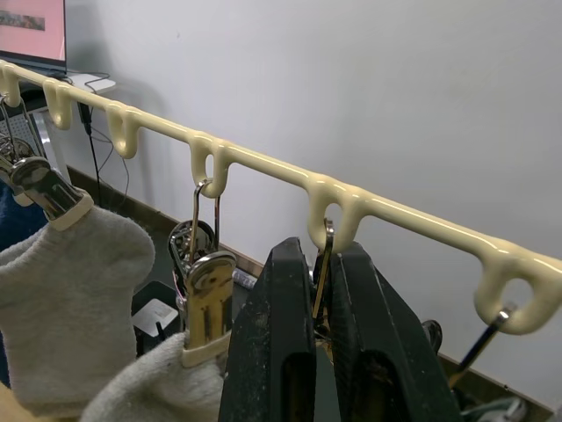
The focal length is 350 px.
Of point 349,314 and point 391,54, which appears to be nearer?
point 349,314

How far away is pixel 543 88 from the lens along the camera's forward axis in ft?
1.84

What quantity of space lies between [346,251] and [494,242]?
3.4 cm

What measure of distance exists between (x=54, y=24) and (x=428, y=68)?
100.2 centimetres

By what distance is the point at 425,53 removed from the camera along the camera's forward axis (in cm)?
62.5

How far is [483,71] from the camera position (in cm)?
59.4

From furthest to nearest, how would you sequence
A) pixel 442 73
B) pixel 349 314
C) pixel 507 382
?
1. pixel 507 382
2. pixel 442 73
3. pixel 349 314

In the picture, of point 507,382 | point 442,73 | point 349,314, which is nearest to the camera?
point 349,314

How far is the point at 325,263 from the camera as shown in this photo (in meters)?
0.09

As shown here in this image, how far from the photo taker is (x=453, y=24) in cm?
58.2

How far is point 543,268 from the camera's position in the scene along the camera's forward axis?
0.07 meters

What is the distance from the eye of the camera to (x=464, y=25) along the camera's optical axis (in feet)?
1.89

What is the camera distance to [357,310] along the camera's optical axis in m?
0.07

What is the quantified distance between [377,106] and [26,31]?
1030 mm

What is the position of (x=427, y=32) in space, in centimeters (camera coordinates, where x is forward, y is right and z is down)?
(60.8, 26.8, -32.0)

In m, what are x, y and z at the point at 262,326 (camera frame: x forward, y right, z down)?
(0.066, -0.003, 0.023)

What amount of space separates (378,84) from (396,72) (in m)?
0.04

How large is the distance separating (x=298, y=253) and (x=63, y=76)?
1.14 m

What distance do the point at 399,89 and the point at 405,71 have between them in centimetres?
3.5

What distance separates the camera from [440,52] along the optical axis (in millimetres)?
613

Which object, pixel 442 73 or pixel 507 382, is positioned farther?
pixel 507 382

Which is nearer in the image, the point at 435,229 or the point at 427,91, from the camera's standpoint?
the point at 435,229

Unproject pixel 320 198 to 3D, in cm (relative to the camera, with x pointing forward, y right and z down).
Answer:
(9.0, 1.1, -0.3)
